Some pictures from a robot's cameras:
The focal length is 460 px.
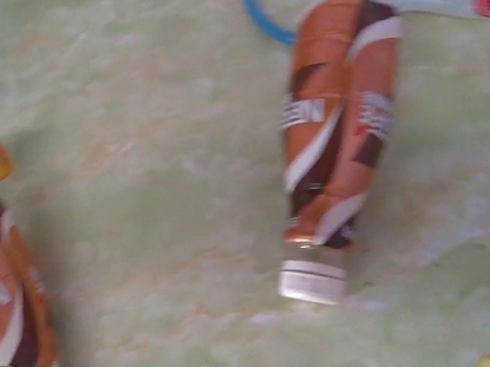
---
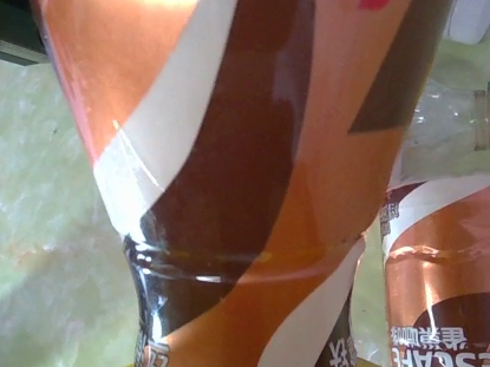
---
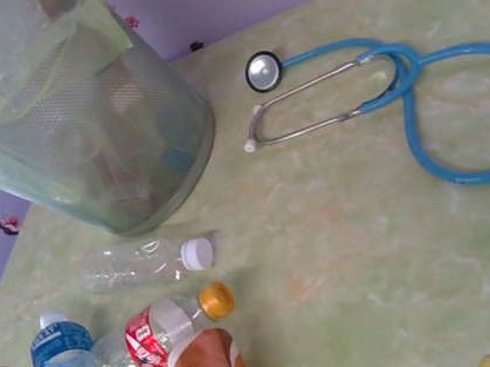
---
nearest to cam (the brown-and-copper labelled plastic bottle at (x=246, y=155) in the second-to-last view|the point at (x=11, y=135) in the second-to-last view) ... the brown-and-copper labelled plastic bottle at (x=246, y=155) in the second-to-last view
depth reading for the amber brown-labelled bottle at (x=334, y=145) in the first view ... 23.2 cm
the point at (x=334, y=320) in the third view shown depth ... 35.4 cm
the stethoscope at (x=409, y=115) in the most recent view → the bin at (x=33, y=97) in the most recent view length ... 31.3 cm
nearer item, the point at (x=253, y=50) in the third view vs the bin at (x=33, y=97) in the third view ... the bin at (x=33, y=97) in the third view
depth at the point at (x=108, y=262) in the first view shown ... 28.6 cm
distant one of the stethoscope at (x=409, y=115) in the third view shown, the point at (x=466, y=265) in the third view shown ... the stethoscope at (x=409, y=115) in the third view shown
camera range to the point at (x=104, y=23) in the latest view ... 41.7 cm
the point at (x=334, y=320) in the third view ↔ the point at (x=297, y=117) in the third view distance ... 21.8 cm
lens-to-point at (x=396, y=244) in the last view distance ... 35.2 cm
